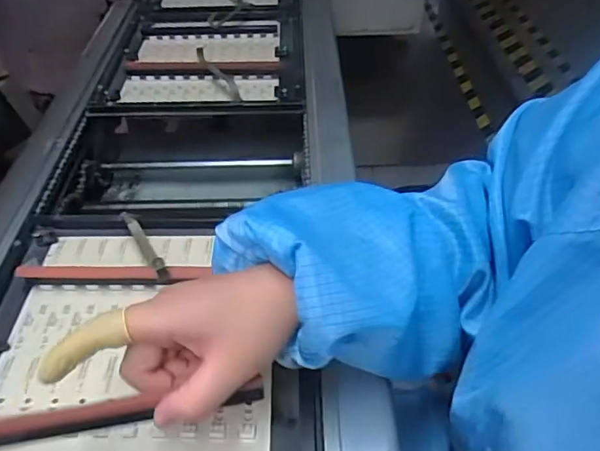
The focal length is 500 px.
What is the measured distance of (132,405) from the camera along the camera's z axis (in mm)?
266

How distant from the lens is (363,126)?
2.276 m

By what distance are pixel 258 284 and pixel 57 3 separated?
5.396 feet

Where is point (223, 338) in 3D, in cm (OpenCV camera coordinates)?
(-4.2, 6.1, 26.5)

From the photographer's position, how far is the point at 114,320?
10.40 inches

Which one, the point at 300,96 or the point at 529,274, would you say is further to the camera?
the point at 300,96

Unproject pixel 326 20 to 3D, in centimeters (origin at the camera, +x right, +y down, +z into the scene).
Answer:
(4.0, -32.2, 83.4)

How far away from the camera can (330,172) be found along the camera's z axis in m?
0.589

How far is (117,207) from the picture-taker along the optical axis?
60.9cm

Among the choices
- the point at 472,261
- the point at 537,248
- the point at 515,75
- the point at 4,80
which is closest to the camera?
the point at 537,248

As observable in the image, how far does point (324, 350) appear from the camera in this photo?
0.272 meters

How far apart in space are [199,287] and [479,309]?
0.659ft

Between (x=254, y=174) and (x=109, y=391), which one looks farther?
(x=254, y=174)

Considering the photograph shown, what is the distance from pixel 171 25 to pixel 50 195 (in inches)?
15.43

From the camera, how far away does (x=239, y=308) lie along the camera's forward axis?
10.71 inches

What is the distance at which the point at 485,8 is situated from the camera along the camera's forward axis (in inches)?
99.38

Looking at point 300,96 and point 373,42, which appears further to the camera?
point 373,42

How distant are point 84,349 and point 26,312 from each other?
7.17 inches

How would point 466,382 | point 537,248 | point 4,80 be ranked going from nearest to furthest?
1. point 537,248
2. point 466,382
3. point 4,80

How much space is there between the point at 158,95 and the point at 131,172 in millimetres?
112

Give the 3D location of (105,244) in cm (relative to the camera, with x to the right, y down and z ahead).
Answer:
(-18.2, 1.9, 45.9)

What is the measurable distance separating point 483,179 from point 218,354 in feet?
0.760

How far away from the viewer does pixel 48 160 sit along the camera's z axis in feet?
1.842
